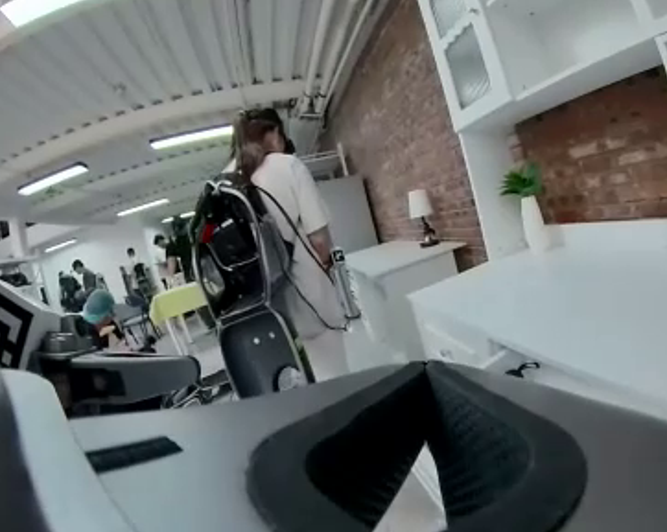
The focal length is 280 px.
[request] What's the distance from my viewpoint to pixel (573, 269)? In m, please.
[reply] That's 0.571 m.
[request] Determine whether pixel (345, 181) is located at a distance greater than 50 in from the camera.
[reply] yes
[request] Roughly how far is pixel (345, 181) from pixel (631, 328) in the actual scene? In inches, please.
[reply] Straight line: 109.5 in.
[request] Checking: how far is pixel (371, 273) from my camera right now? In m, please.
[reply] 1.536 m or so.
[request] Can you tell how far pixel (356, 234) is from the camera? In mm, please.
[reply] About 2929 mm from the camera.
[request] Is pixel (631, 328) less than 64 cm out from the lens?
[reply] yes
